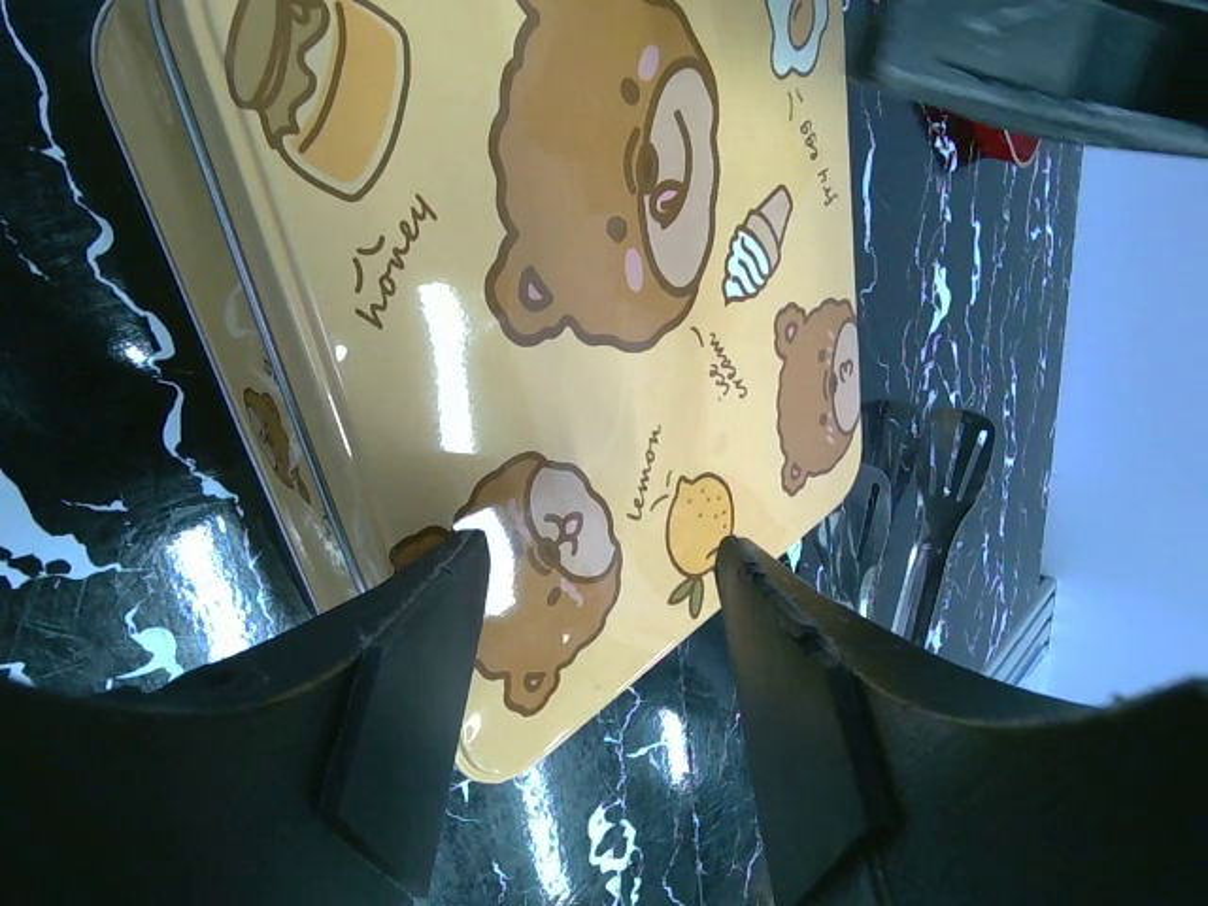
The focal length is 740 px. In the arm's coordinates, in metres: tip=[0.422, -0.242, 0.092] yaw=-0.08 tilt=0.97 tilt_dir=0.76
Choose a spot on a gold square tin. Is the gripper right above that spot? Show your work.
Gold square tin: at (510, 255)
Where the gripper would land: (534, 533)
Gap right in the image ≈ -0.007 m
Gap up in the image ≈ 0.059 m
Image right, in the arm's axes = (cos(yaw), sin(yaw)) = (cos(-0.08), sin(-0.08)) = (0.997, -0.080)
Image up, in the arm's axes = (-sin(yaw), cos(yaw)) = (0.080, 0.997)
Move = gap right × image right + gap up × image up = -0.007 × (0.997, -0.080) + 0.059 × (0.080, 0.997) = (-0.002, 0.059) m
New position = tip + move = (0.422, -0.242) + (-0.002, 0.059) = (0.420, -0.183) m
Length of the move = √((-0.002)² + 0.059²) = 0.059 m
Lined up (within 0.02 m)? 0.059 ≥ 0.02, so no
